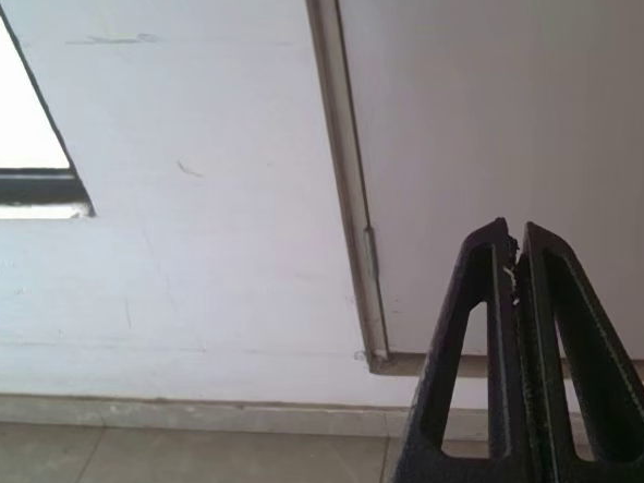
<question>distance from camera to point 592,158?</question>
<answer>39.5 in</answer>
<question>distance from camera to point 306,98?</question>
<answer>40.4 in</answer>
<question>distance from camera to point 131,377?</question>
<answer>60.1 in</answer>
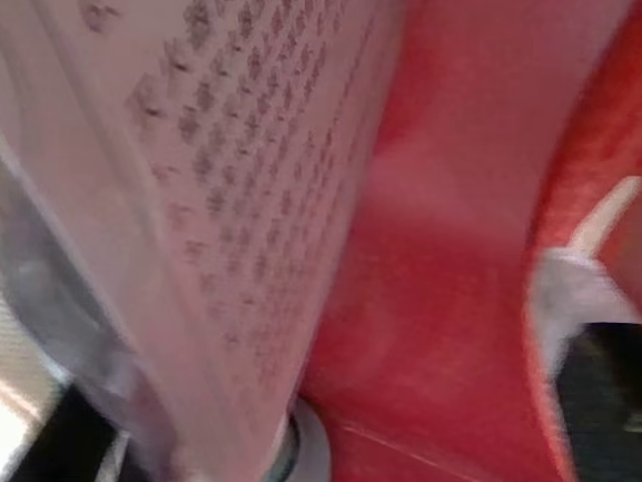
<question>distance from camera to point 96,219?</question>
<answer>3.5 in</answer>
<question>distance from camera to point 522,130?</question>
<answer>8.5 in</answer>
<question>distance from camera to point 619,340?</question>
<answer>4.0 in</answer>
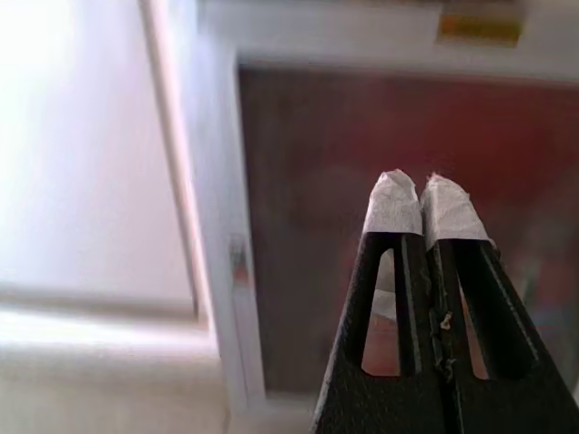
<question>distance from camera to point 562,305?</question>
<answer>34.6 in</answer>
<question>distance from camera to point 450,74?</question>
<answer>26.7 in</answer>
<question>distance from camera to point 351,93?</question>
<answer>28.2 in</answer>
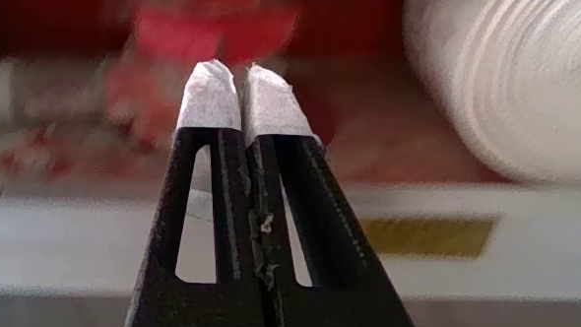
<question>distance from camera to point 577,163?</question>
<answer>15.7 in</answer>
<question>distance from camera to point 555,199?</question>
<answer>15.1 in</answer>
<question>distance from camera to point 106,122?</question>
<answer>15.4 in</answer>
